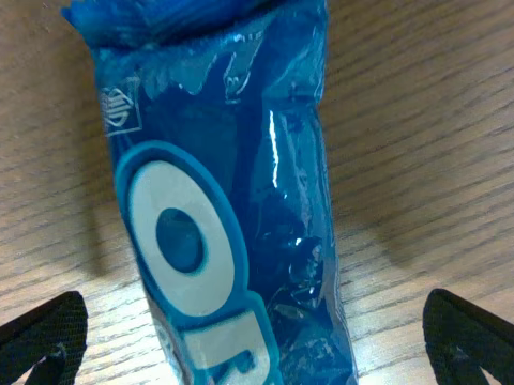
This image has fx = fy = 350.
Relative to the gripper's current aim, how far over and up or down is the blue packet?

6 millimetres to the left / 66 millimetres up

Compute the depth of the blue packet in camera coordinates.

57 millimetres

